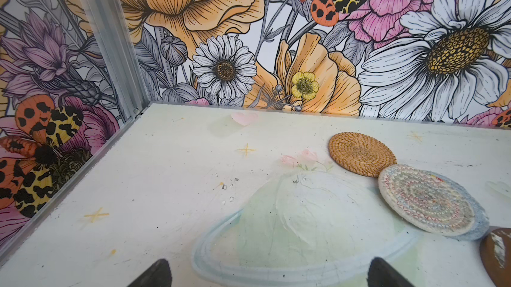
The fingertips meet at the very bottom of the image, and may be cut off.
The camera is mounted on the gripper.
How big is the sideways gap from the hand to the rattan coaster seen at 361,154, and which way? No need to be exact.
6 inches right.

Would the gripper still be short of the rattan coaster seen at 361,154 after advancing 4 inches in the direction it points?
Yes.

